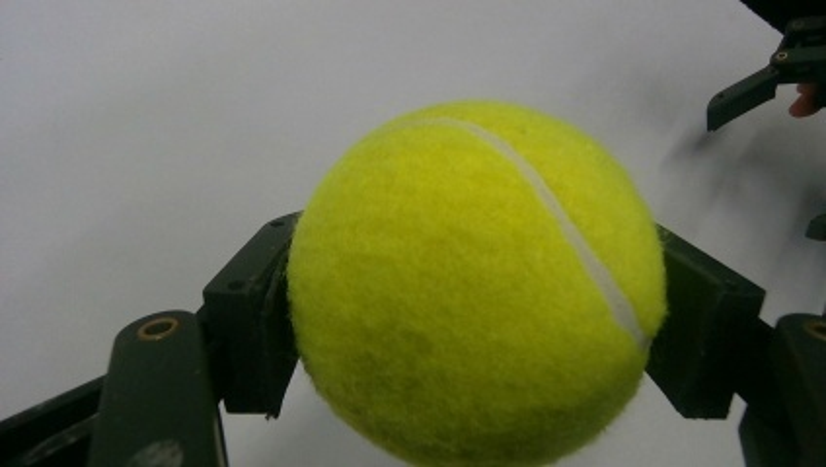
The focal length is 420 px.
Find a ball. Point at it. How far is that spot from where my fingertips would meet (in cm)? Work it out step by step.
Where the fingertips would meet: pixel (450, 241), depth ≈ 11.2 cm
Ball: pixel (478, 273), depth ≈ 4.5 cm
Forward = object depth − fingertip depth = 4.5 − 11.2 = -6.7 cm
Right of the fingertips ≈ -0.3 cm
Down from the fingertips ≈ 0.2 cm
Total distance = √(forward² + right² + down²) = √((-6.7)² + (-0.3)² + 0.2²) = 6.7 cm
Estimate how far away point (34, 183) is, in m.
0.18
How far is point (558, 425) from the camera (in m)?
0.05
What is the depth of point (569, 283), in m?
0.05
